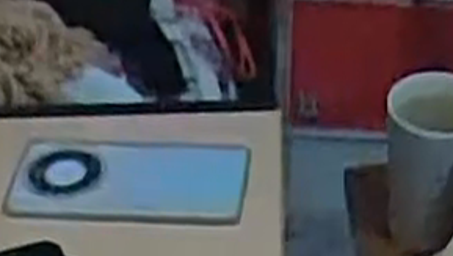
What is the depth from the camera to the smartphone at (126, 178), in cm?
81.0
